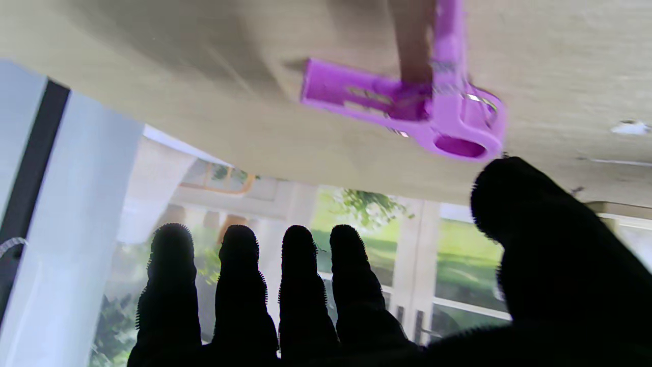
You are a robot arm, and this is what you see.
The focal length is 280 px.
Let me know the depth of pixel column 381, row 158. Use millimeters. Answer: Approx. 377 mm.
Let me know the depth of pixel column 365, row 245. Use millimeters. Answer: Approx. 666 mm.
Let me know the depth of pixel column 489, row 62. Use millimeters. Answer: Approx. 146 mm.
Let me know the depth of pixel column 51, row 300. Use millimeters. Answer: Approx. 592 mm.
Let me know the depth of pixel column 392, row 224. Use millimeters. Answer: Approx. 664 mm.
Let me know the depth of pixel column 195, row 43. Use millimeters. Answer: Approx. 183 mm.
